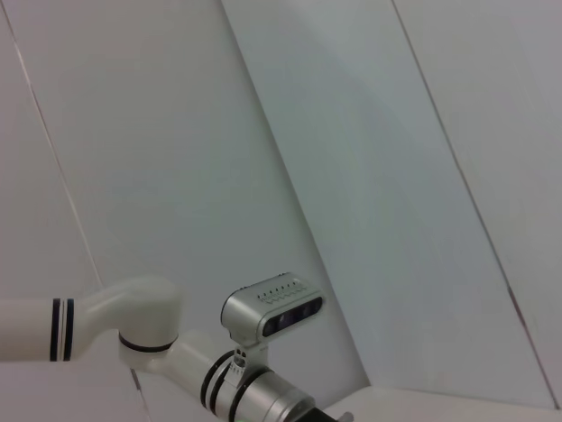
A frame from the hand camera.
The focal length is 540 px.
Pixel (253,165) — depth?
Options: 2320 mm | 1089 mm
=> 1089 mm
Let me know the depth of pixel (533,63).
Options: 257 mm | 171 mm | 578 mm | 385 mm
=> 578 mm
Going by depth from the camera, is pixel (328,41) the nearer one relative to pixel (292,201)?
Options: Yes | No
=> Yes
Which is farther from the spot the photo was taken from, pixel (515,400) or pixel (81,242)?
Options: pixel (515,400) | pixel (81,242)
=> pixel (81,242)
